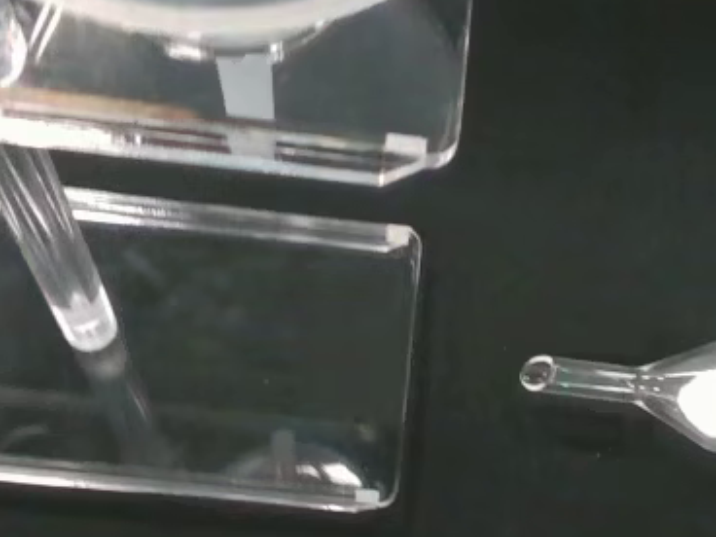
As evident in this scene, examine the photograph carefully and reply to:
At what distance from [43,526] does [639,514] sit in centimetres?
17.8

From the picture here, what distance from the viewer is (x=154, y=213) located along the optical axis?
0.400 meters

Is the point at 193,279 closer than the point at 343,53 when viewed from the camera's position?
No

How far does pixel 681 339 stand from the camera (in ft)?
1.264

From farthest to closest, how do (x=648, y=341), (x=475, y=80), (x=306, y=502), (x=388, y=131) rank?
(x=475, y=80), (x=648, y=341), (x=306, y=502), (x=388, y=131)

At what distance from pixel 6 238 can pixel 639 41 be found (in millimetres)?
232

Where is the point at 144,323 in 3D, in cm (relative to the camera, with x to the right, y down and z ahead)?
(-6.7, 1.8, 38.2)

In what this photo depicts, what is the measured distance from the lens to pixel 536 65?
43.3 cm

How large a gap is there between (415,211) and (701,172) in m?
0.103

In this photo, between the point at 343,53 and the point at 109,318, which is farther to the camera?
the point at 109,318

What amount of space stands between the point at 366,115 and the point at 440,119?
0.012 m

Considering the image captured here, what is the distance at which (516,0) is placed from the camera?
0.446 m

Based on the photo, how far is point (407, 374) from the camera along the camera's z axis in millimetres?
376

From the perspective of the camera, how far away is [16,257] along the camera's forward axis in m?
0.391

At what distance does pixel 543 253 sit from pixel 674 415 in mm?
71

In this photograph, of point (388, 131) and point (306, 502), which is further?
point (306, 502)

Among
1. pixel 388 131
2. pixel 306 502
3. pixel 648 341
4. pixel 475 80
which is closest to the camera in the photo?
pixel 388 131

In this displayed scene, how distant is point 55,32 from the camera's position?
0.207 meters

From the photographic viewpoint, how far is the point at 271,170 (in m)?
0.203

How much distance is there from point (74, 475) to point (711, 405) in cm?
19.6

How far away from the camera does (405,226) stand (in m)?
0.399

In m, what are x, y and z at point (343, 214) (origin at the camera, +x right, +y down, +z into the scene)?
(-0.005, -0.018, 0.403)

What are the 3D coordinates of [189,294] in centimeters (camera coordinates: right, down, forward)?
(-5.4, 0.9, 38.7)
